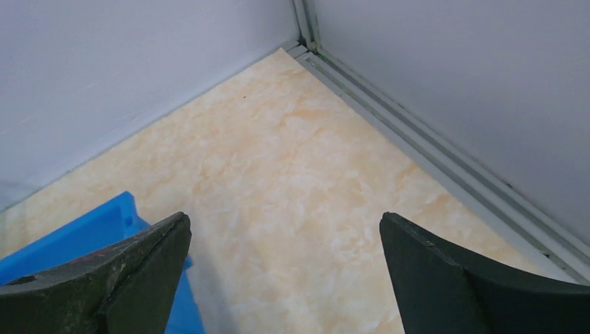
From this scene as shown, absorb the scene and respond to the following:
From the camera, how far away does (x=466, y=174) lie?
1.173ft

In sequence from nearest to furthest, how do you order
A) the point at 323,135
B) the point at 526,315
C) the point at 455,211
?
the point at 526,315, the point at 455,211, the point at 323,135

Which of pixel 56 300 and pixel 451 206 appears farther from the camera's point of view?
pixel 451 206

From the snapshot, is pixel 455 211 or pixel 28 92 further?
pixel 28 92

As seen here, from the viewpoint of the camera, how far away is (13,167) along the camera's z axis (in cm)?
50.1

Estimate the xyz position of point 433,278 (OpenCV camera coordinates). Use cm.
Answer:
(4.1, 3.3, 9.5)

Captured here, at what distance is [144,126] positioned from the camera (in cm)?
55.7

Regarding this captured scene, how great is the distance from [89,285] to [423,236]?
0.098m

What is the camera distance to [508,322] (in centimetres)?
6.2

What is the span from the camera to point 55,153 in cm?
51.8

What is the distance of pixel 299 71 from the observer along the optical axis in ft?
1.727

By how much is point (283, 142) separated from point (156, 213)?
0.196 meters

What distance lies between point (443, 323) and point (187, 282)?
31.9cm

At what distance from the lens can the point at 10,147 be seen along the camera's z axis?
48.0 centimetres

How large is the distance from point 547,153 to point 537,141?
1.4 cm

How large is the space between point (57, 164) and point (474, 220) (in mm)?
614

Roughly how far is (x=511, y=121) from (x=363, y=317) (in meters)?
0.238

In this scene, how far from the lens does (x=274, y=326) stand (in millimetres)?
312

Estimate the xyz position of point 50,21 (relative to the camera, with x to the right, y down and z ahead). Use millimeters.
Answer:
(-314, -187, 413)

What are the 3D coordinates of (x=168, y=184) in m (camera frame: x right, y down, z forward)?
(-0.178, 0.025, 0.452)

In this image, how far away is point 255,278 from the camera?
345 millimetres

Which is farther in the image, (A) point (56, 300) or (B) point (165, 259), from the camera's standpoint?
(B) point (165, 259)

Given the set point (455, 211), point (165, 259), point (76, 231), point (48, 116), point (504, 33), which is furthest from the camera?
point (48, 116)
